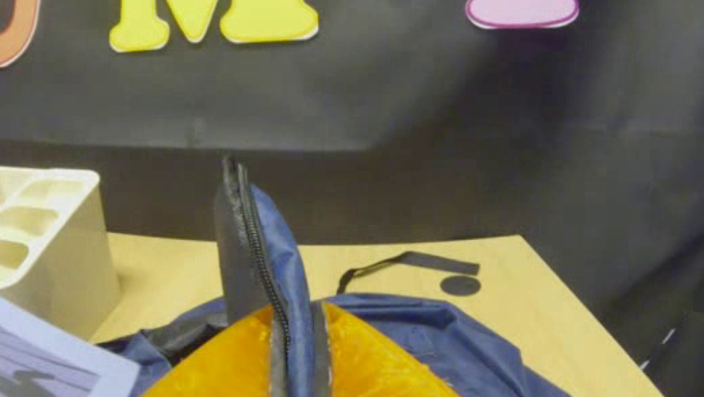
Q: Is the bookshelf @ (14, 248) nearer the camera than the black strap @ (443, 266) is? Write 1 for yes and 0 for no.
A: 1
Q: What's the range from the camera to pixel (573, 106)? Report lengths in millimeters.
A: 575mm
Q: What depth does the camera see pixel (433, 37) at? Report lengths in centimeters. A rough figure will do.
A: 55cm
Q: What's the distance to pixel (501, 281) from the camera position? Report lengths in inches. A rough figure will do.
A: 23in
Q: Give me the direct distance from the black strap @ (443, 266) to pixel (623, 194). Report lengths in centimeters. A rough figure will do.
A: 32cm
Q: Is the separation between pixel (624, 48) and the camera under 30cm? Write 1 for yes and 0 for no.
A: 0
